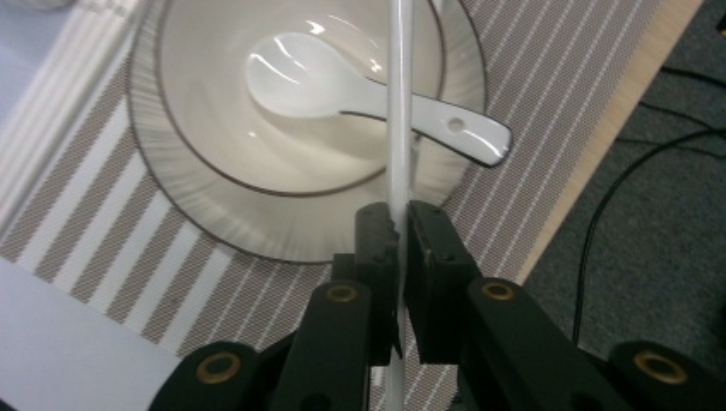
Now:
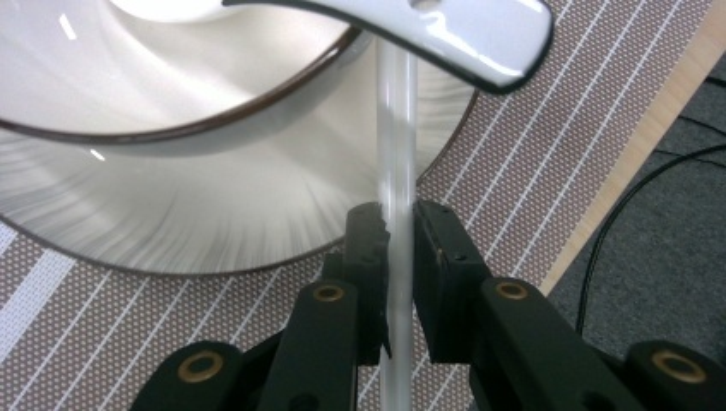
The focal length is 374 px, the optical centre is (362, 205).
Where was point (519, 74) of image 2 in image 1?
[499, 158]
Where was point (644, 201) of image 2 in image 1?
[631, 188]
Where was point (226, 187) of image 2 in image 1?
[325, 208]
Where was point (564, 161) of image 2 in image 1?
[537, 176]
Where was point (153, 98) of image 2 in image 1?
[285, 158]
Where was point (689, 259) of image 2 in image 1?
[675, 238]
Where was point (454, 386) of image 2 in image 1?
hidden
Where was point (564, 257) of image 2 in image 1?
[543, 239]
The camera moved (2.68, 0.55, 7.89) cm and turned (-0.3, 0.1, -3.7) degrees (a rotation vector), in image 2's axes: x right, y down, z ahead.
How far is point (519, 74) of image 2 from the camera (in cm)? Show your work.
In image 1: (499, 158)
Lens distortion: small
With the camera's turn undone = (499, 158) rotated by (0.3, -0.1, 3.7) degrees = (501, 165)
Disparity in y = 165 − 74 = 91 px
Pixels from centre = 165 − 205 = -40 px
Depth = (focal length × move down − pixels from centre × move ahead) ÷ disparity = (374 × 0.55 − (-40) × 7.89) ÷ 91 = (205.7 − (-315.6)) ÷ 91 = 521.3 ÷ 91 = 5.7 cm
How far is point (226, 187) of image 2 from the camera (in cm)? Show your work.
In image 1: (325, 208)
Lens distortion: small
With the camera's turn undone = (325, 208) rotated by (0.3, -0.1, 3.7) degrees = (324, 204)
Disparity in x = 324 − 226 = 98 px
Pixels from centre = 324 − 362 = -38 px
Depth = (focal length × move right − pixels from centre × move ahead) ÷ disparity = (374 × 2.68 − (-38) × 7.89) ÷ 98 = (1002.32 − (-299.82)) ÷ 98 = 1302.14 ÷ 98 = 13.3 cm
